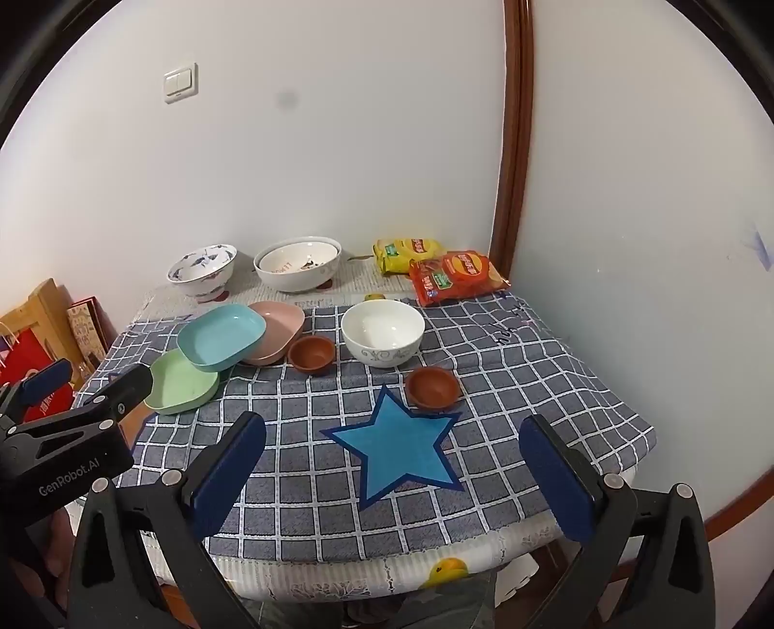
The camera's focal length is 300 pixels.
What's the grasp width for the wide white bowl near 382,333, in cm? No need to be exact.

12 cm.

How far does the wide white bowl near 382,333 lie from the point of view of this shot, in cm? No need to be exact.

48 cm.

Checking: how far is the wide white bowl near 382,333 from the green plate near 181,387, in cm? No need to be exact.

35 cm.

